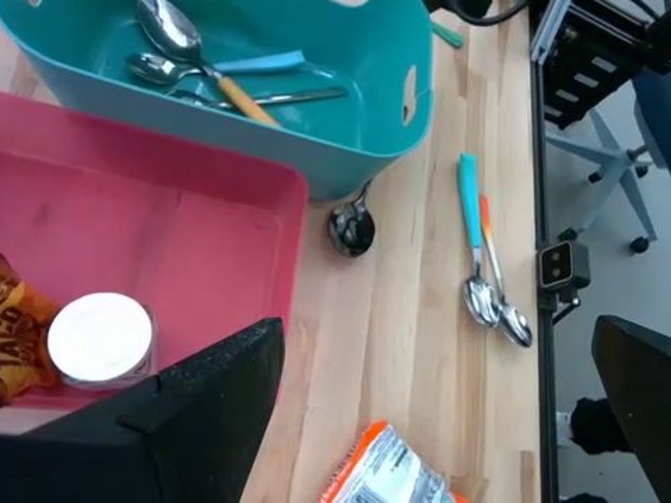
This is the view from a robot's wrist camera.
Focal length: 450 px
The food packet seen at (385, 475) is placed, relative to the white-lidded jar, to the right in this shot.
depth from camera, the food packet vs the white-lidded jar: farther
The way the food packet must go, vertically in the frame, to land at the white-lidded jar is up.
